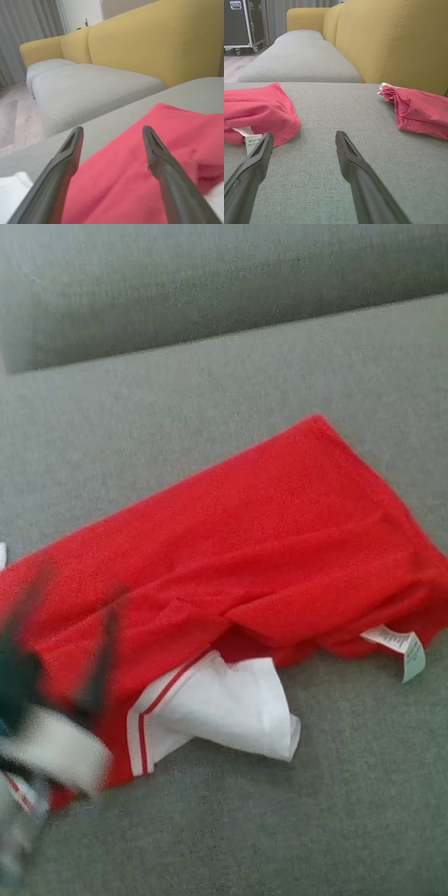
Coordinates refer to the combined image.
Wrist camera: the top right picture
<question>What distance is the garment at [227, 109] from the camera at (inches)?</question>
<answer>7.4 inches</answer>
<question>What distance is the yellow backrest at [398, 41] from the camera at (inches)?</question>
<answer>23.0 inches</answer>
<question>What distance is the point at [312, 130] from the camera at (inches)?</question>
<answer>9.9 inches</answer>
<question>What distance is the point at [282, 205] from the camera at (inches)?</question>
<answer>5.9 inches</answer>
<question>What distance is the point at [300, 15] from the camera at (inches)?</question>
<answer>96.2 inches</answer>
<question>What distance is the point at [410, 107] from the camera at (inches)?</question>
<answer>10.6 inches</answer>
